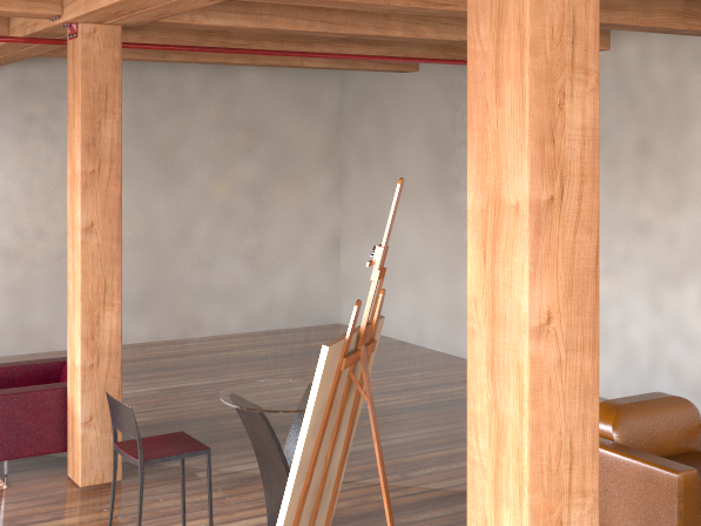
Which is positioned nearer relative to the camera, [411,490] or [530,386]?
[530,386]

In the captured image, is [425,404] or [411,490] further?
[425,404]

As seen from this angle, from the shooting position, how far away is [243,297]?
12.8 meters

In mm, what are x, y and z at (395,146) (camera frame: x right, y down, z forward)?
(526, -1376, 12208)

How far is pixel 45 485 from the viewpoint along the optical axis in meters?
7.08

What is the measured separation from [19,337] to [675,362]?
6.78m

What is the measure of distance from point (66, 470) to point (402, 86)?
249 inches

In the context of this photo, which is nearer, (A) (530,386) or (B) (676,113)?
(A) (530,386)

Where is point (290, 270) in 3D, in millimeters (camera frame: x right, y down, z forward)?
(-750, 89, 13056)

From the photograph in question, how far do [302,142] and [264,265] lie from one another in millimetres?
1609

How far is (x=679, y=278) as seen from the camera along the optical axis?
8781mm

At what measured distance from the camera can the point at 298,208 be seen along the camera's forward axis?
13036 mm

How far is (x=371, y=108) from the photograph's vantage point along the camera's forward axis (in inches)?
495

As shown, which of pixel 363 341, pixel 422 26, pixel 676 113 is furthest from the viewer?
pixel 676 113

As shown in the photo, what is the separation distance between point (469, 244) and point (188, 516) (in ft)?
12.6

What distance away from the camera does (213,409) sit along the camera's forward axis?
9.12 metres

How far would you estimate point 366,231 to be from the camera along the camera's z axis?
12845mm

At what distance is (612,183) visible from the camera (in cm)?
933

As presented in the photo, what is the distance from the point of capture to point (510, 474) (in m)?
3.24

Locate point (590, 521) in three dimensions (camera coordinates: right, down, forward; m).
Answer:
(0.73, 0.79, 3.32)

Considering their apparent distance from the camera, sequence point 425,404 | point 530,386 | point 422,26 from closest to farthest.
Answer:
point 530,386 < point 422,26 < point 425,404

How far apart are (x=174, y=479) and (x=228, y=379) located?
120 inches

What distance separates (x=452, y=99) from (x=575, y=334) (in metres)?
8.24
